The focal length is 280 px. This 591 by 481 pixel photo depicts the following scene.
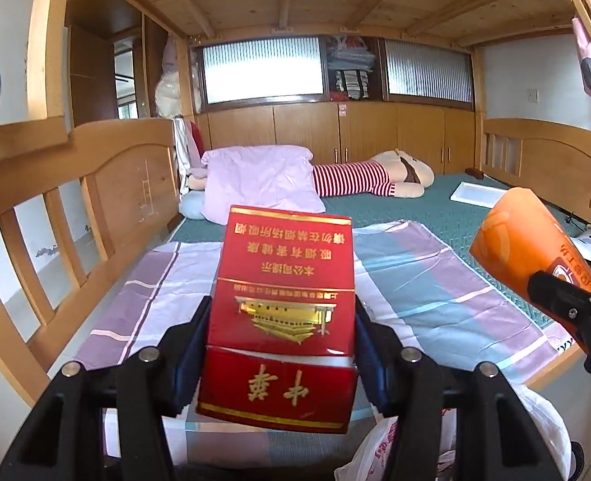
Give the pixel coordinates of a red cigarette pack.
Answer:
(281, 316)

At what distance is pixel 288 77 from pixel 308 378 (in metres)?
1.722

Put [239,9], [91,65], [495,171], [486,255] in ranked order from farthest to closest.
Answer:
[91,65]
[495,171]
[239,9]
[486,255]

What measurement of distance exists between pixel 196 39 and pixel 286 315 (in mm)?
1718

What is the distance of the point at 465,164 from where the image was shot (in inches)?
66.81

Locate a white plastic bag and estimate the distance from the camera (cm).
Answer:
(374, 461), 25.8 cm

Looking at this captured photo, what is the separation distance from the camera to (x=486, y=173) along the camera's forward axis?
1.606 m

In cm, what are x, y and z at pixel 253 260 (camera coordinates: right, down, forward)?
(-1.6, 0.8, 10.7)

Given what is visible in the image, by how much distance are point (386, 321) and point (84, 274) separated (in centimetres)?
67.2

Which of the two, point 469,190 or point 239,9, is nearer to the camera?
point 239,9

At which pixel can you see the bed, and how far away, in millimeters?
[448,208], 1096 millimeters

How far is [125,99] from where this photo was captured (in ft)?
8.286

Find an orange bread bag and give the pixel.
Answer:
(525,253)

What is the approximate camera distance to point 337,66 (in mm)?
1559

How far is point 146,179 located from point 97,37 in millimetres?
2452

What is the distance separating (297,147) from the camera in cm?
132.1

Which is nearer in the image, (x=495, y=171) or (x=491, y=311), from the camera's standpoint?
(x=491, y=311)

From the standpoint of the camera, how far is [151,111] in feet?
4.622

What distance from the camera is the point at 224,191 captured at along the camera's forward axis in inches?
42.15

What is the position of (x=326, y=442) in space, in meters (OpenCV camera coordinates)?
(0.047, 0.277, 0.308)

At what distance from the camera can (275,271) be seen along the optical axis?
106mm
